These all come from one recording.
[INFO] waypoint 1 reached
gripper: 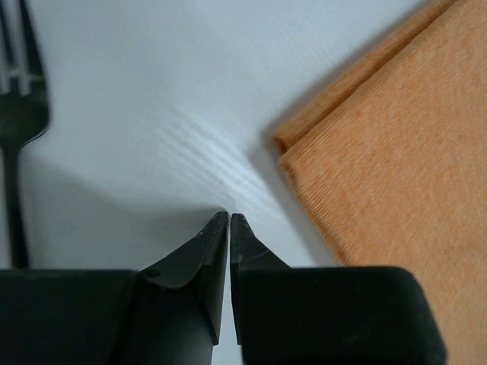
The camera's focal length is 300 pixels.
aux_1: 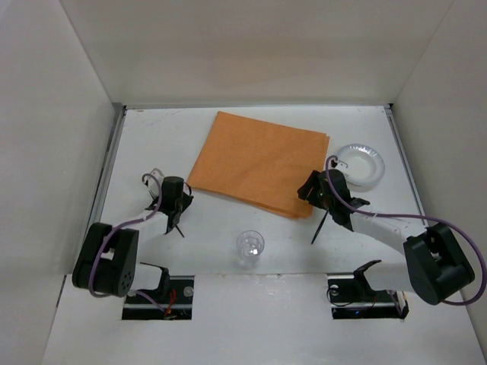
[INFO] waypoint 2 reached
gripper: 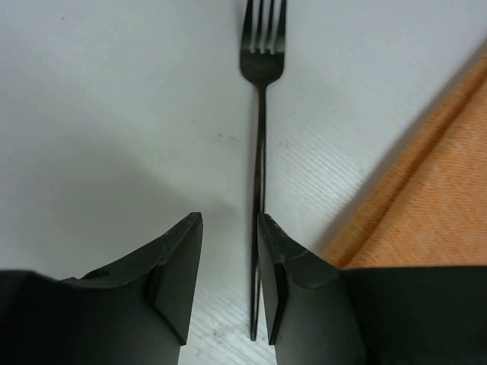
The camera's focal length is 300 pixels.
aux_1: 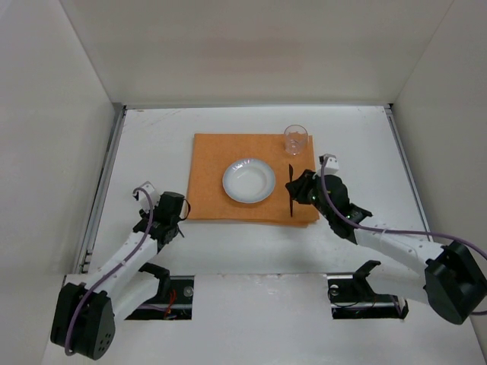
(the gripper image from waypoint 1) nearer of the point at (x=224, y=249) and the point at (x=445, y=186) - the point at (x=224, y=249)
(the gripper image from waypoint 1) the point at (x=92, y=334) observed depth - 30 mm
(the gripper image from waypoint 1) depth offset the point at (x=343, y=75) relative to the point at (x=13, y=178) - 56 mm
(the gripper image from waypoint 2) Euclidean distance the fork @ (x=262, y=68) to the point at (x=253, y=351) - 170 mm
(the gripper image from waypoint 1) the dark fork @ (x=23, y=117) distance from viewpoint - 106 mm
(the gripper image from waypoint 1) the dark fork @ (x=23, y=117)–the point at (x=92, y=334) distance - 108 mm
